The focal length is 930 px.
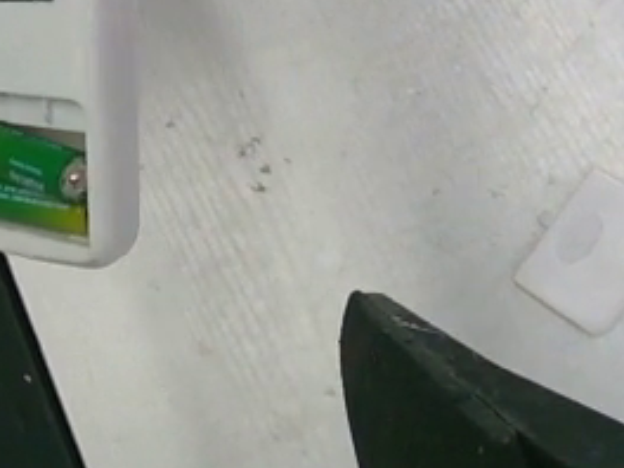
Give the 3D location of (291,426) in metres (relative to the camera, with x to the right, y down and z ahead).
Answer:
(-0.009, 0.072, 0.358)

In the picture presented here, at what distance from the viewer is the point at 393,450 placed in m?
0.13

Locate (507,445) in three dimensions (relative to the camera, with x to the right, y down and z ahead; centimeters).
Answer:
(1.7, 1.9, 9.1)

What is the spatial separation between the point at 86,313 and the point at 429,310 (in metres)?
0.14

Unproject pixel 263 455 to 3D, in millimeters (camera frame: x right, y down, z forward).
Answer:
(-19, 84, 360)

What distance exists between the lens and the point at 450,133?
13.77 inches

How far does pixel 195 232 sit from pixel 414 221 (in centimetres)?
8.5

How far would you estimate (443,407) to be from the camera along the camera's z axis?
107mm

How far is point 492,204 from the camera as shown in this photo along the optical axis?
34.6cm

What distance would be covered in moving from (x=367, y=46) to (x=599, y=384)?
5.65 inches

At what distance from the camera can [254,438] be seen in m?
0.36

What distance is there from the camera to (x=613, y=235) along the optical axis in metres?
0.33

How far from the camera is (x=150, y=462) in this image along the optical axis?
1.209 feet

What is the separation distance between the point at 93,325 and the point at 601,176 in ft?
0.65

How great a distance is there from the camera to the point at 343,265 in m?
0.36

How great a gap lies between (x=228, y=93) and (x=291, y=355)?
0.344 feet

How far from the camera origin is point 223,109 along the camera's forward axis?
0.37 metres

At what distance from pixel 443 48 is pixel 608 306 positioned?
0.348 feet
